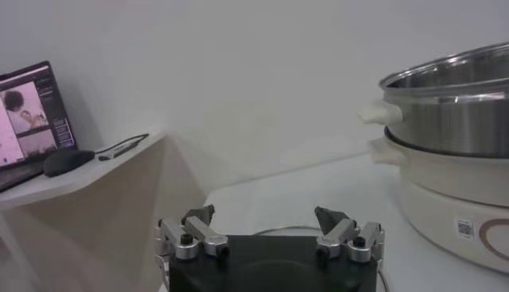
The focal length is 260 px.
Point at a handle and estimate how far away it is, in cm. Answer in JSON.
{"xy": [380, 113], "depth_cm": 33.5}
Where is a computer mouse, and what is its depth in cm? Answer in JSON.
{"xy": [66, 159], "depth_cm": 53.5}
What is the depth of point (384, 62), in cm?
63.4
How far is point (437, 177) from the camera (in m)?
0.305
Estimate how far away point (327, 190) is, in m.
0.576
